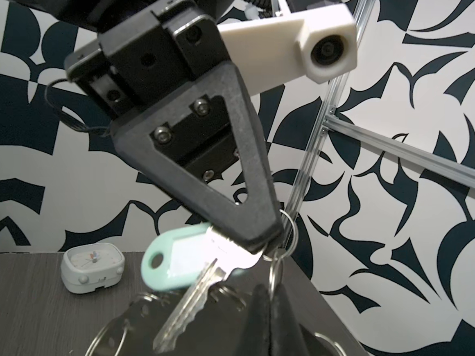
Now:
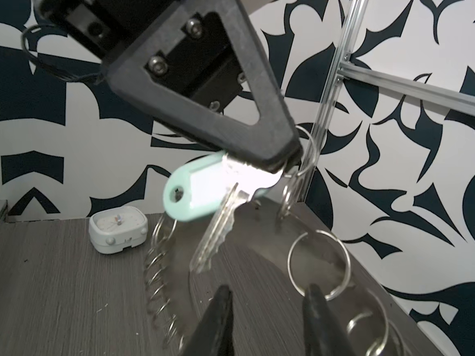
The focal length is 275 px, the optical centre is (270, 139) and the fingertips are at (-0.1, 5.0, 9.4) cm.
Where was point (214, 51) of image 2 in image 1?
[215, 127]
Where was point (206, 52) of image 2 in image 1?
[208, 127]
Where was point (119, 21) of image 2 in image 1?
[136, 91]
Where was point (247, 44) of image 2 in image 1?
[245, 128]
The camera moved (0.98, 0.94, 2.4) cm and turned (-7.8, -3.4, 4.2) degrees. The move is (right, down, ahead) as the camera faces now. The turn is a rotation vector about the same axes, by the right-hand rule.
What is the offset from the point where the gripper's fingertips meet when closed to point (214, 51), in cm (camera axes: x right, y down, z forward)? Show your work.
Match in image 1: (215, 127)
Lens distortion: small, but non-square pixels can throw off triangulation
Depth by eye ≈ 12.4 cm
Right of the camera ≈ -2.5 cm
Down from the camera ≈ -3.7 cm
From the fingertips = (right, down, depth) - fingertips = (-2.5, -3.7, 12.4) - (-0.1, 5.0, 9.4) = (-2.4, -8.7, 3.0) cm
Between the fingers? no
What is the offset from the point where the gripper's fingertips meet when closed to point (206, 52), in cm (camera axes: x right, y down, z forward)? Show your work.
Match in image 1: (208, 127)
Lens distortion: small, but non-square pixels can throw off triangulation
Depth by eye ≈ 12.2 cm
Right of the camera ≈ -2.8 cm
Down from the camera ≈ -3.6 cm
From the fingertips = (right, down, depth) - fingertips = (-2.8, -3.6, 12.2) - (-0.1, 5.0, 9.4) = (-2.7, -8.6, 2.8) cm
Between the fingers? no
